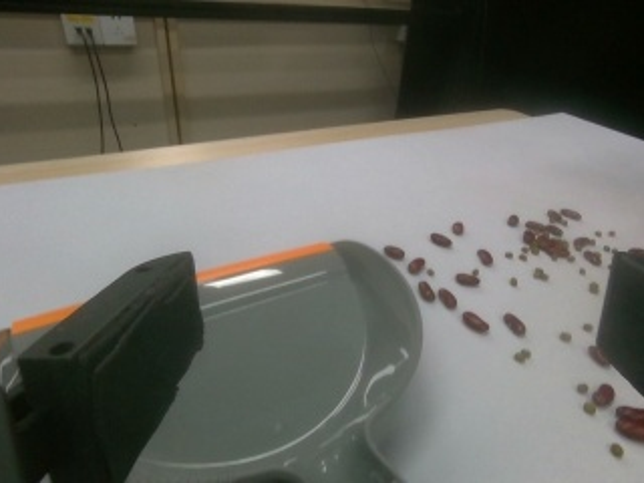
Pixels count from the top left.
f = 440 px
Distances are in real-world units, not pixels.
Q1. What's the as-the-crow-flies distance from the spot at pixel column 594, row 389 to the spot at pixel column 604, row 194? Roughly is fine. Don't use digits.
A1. Twenty-seven centimetres.

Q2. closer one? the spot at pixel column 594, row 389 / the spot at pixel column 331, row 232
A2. The spot at pixel column 594, row 389.

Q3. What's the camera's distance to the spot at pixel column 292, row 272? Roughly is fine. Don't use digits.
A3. Twenty-six centimetres.

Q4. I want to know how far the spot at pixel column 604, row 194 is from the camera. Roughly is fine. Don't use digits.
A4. Forty centimetres.

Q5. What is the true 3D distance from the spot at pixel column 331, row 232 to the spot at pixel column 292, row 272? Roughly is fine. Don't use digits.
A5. Six centimetres.

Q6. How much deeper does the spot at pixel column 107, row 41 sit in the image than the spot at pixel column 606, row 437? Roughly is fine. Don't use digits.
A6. One hundred three centimetres.

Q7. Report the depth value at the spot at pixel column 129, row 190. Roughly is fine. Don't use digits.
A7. Thirty-five centimetres.

